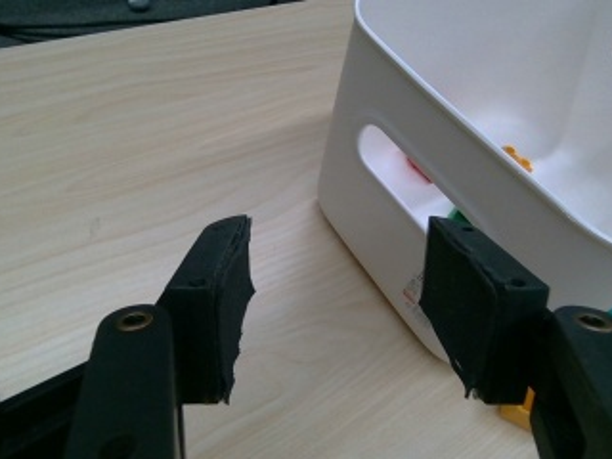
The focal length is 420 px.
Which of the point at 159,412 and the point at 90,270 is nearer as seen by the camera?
the point at 159,412

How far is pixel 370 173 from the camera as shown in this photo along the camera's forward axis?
0.724 feet

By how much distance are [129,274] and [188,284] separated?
206 mm

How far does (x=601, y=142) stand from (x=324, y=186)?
250 mm

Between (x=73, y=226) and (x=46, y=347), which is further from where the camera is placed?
(x=73, y=226)

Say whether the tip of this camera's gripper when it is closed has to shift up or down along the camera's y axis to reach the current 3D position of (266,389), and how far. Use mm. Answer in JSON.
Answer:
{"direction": "down", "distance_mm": 82}

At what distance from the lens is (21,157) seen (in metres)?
0.30

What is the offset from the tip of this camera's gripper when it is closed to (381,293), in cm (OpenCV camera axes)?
(4.1, 3.5, 16.3)

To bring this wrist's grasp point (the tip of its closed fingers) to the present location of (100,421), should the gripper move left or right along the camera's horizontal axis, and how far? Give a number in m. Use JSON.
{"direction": "left", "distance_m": 0.034}

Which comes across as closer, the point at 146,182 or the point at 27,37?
the point at 146,182

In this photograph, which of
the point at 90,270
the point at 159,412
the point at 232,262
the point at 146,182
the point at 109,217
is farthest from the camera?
the point at 146,182

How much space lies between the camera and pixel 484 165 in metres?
0.15

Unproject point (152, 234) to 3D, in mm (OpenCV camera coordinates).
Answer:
(-103, 3, 276)

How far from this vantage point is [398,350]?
256 millimetres

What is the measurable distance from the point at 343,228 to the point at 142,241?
132 mm

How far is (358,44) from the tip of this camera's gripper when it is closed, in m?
0.12

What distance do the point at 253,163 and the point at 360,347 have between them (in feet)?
0.53

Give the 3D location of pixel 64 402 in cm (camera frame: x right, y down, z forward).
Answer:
(-3.9, 2.8, 6.6)

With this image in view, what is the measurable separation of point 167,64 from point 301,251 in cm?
22.6

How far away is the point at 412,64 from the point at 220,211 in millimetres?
163

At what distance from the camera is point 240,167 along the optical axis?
1.050 ft

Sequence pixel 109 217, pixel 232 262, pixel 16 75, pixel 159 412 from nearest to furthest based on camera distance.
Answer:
pixel 159 412, pixel 232 262, pixel 109 217, pixel 16 75

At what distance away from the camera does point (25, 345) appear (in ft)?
0.74

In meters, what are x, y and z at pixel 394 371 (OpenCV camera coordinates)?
(0.053, 0.085, 0.248)

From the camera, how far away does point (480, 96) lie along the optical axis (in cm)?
36.3

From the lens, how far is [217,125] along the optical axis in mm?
342

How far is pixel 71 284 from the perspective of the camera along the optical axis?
0.25m
